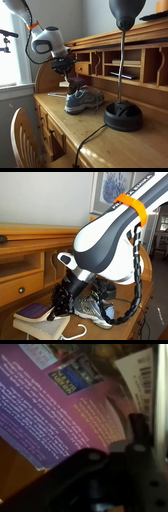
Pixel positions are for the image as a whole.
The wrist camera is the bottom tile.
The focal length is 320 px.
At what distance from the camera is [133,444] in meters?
0.132

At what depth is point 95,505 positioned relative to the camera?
12.5cm

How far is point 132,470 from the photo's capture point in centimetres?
10.7

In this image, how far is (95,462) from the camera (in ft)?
0.385

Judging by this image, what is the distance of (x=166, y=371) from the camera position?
0.146 meters

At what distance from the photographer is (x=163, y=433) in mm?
148

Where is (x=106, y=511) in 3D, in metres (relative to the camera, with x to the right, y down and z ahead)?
(0.009, 0.032, 0.128)

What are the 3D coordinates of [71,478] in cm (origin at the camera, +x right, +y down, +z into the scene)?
(-0.4, 1.7, 10.8)

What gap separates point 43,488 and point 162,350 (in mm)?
83

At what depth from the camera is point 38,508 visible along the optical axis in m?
0.095

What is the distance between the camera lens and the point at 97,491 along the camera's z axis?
4.80 inches
